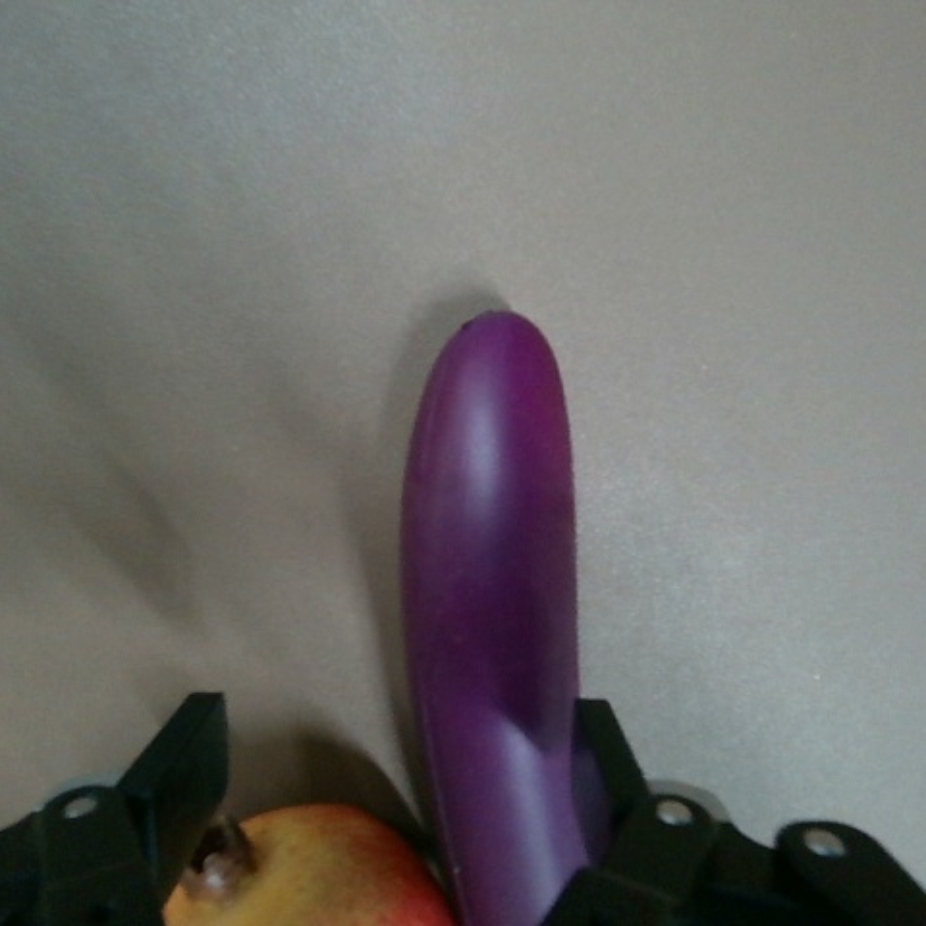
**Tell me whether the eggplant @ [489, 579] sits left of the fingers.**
no

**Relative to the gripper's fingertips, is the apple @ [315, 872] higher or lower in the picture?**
lower

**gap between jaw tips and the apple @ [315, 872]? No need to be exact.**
0.03 m

